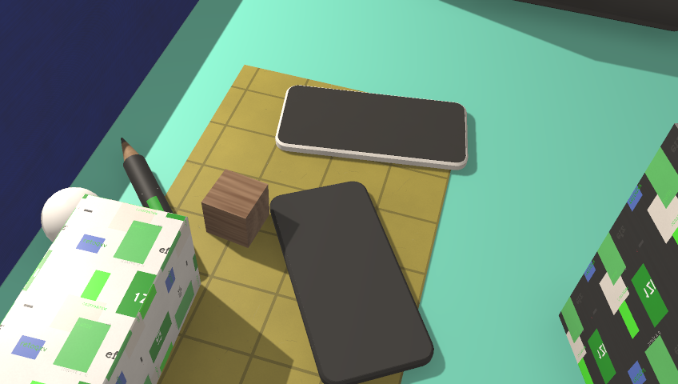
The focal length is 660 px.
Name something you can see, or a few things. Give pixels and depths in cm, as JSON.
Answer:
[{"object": "phone", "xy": [348, 285], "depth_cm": 44.5}, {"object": "block", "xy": [236, 208], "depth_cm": 45.0}]

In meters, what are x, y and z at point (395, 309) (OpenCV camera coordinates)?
(0.037, 0.077, 0.435)

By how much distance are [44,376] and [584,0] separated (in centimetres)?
58.9

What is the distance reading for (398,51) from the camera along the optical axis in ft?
2.058

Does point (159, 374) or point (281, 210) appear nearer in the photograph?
point (159, 374)

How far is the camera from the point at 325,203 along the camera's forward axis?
490mm

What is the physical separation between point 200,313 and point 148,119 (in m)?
0.194

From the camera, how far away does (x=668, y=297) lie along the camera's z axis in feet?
1.066

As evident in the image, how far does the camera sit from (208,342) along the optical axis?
42.2 cm

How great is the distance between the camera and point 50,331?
0.339 metres

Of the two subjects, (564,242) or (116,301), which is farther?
(564,242)

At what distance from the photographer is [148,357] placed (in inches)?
14.83

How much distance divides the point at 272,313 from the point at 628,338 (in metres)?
0.217

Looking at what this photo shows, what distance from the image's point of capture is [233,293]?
44.6 centimetres

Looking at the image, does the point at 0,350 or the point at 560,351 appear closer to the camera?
the point at 0,350

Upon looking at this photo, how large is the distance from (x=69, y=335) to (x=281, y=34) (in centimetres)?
38.3

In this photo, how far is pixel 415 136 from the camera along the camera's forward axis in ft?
1.774

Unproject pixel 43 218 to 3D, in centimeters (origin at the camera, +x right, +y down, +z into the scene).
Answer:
(-19.7, 1.8, 43.9)
